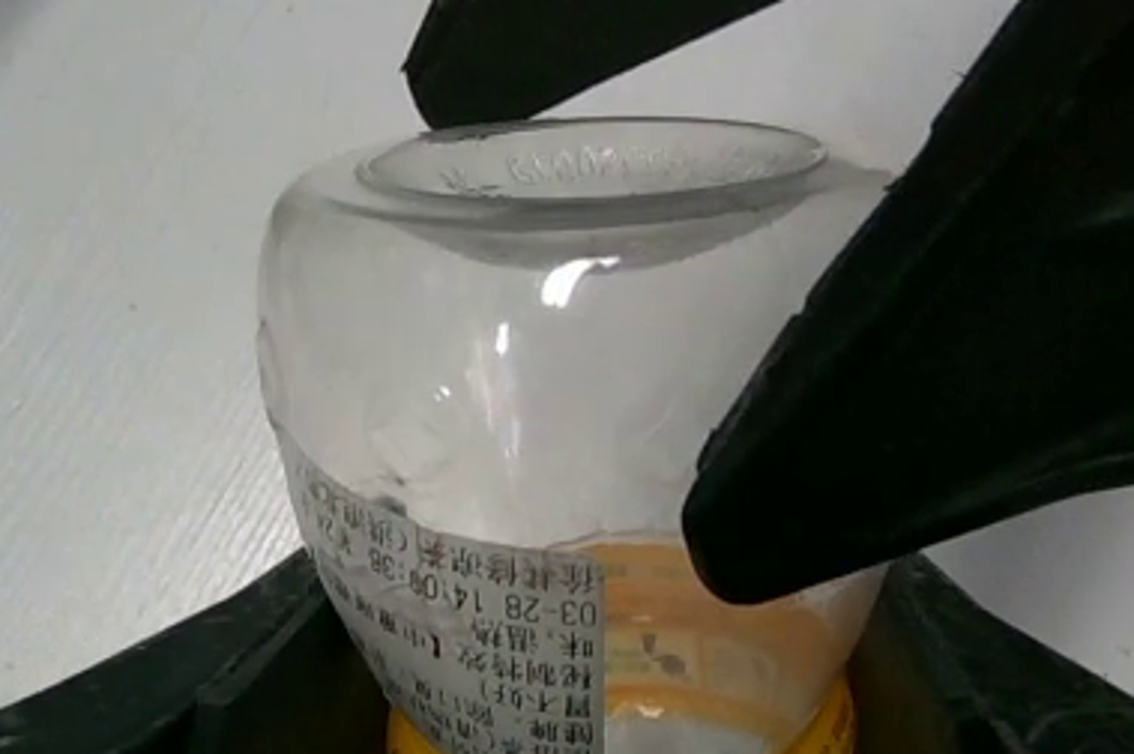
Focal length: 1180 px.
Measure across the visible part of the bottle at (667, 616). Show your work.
Real size ≈ 5.0 cm
Opposite edges: (339, 616), (866, 616)
Size in pixels = 866 - 339 = 527 px
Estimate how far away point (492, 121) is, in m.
0.152
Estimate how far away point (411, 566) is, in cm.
9.8
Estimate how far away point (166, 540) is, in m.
0.336
